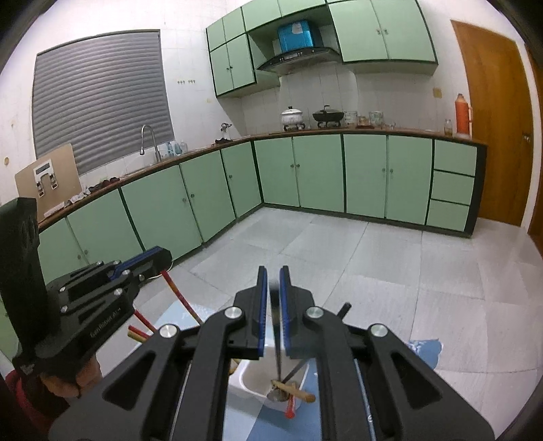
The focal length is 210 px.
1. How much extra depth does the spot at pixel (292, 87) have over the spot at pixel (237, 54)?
approx. 0.31 meters
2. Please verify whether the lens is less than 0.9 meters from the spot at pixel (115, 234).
nope
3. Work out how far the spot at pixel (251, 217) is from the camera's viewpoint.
approx. 2.12 meters
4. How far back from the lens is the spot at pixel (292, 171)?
approx. 1.91 meters
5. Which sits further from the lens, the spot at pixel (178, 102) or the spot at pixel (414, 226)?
the spot at pixel (178, 102)
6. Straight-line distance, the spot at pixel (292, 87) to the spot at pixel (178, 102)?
approx. 1.27 meters
